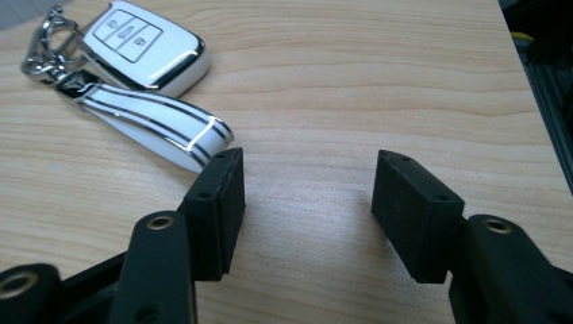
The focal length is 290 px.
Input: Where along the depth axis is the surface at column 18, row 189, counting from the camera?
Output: 11.3 centimetres
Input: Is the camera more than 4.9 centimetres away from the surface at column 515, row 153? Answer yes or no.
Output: Yes
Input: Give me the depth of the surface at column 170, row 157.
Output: 11.1 centimetres
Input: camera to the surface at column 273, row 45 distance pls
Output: 15.6 centimetres
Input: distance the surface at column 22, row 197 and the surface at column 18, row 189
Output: 0.5 centimetres
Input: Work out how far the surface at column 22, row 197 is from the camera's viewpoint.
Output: 11.2 centimetres
